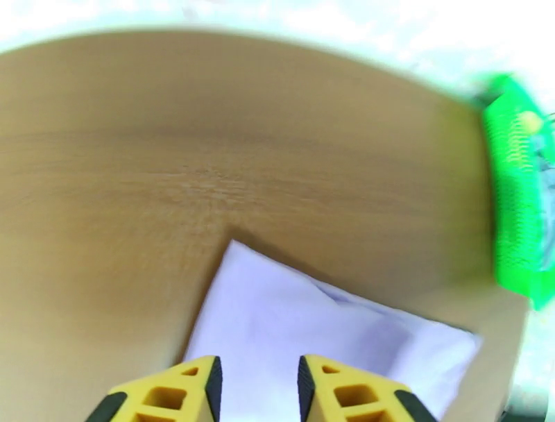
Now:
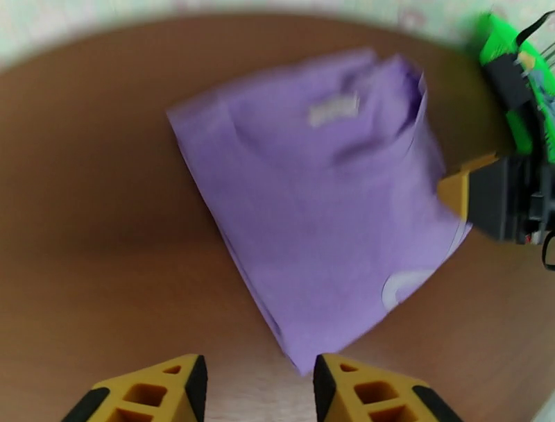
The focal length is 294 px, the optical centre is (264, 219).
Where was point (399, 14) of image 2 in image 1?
[413, 56]
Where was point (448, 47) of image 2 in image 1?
[453, 98]
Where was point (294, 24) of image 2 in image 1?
[301, 60]
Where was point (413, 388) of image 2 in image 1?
on the gripper
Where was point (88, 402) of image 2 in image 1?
on the gripper
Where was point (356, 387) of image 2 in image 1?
on the gripper
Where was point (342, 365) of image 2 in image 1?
on the gripper
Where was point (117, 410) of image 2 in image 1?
on the gripper
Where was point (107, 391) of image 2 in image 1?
on the gripper
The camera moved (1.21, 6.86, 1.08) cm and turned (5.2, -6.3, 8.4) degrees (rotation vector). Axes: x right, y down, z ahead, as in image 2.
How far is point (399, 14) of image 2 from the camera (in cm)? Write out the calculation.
In image 1: (413, 56)
Lens distortion: too large to triangulate
Depth ≈ 30.2 cm
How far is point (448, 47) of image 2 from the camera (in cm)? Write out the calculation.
In image 1: (453, 98)
Lens distortion: too large to triangulate
Depth ≈ 31.6 cm
